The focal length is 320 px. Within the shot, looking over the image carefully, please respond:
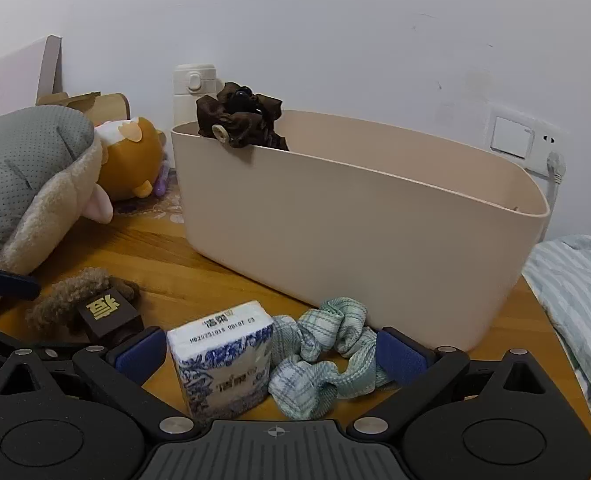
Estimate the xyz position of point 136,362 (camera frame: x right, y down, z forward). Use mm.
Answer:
(-53, 41, 95)

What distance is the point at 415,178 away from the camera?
35.4cm

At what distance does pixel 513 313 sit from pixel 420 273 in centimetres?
16.6

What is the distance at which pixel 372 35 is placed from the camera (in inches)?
16.07

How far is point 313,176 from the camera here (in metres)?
0.188

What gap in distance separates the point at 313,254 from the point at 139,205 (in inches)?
11.55

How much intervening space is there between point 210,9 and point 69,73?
332 mm

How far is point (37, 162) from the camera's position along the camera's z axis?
230 mm

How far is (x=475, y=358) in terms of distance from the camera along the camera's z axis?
0.214 m

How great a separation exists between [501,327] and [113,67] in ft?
2.283

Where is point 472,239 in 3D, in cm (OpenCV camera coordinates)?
(9.5, -0.1, 15.9)

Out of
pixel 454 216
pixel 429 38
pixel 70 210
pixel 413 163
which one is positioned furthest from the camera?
pixel 429 38

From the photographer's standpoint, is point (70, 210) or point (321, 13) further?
point (321, 13)

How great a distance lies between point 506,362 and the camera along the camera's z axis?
7.5 cm

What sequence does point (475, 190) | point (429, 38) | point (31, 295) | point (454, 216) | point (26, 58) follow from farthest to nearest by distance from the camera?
point (26, 58), point (429, 38), point (475, 190), point (31, 295), point (454, 216)

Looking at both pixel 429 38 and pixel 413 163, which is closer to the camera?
pixel 413 163

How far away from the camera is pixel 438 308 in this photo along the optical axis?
7.48 inches

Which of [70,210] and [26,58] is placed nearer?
[70,210]

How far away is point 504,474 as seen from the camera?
37mm

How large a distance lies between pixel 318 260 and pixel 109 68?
0.558 m

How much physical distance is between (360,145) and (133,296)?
0.964 ft

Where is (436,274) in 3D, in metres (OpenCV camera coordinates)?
(0.083, 0.019, 0.179)

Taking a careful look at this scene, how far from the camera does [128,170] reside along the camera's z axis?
375 mm
